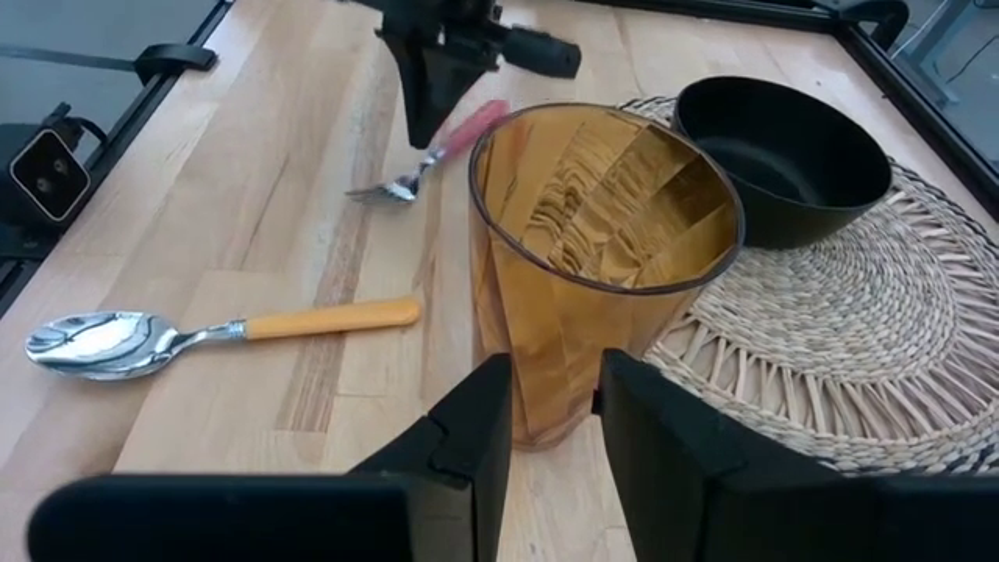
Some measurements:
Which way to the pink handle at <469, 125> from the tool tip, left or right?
left
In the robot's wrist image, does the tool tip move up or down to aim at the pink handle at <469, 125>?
up
